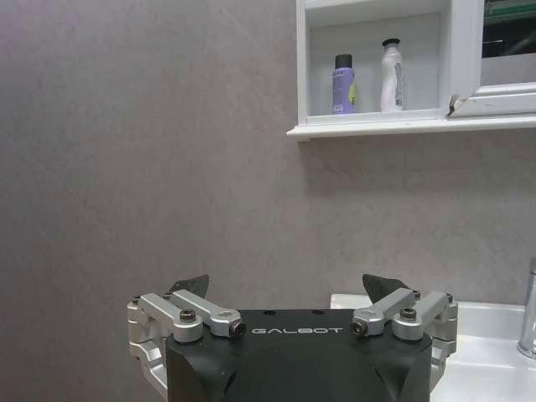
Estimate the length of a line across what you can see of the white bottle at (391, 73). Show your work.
Real size ≈ 12.3 cm
Endpoints: (391, 38), (391, 110)
Apparent size = 110 - 38 = 72 px
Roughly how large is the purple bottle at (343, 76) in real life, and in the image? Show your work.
Real size ≈ 9.9 cm
Endpoints: (343, 54), (343, 113)
Apparent size = 113 - 54 = 59 px
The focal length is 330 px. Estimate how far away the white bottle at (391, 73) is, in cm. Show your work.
Distance from the camera = focal length × real size / apparent size = 330 × 12.3 / 72 = 56.4 cm
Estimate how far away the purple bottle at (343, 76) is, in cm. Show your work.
Distance from the camera = focal length × real size / apparent size = 330 × 9.9 / 59 = 55.4 cm
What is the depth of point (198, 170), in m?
0.733
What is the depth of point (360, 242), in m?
0.742
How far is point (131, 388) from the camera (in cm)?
86.4
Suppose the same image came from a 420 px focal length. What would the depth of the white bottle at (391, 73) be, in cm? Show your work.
Distance from the camera = focal length × real size / apparent size = 420 × 12.3 / 72 = 71.8 cm
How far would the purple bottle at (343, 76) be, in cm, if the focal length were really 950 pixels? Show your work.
Distance from the camera = focal length × real size / apparent size = 950 × 9.9 / 59 = 159.4 cm
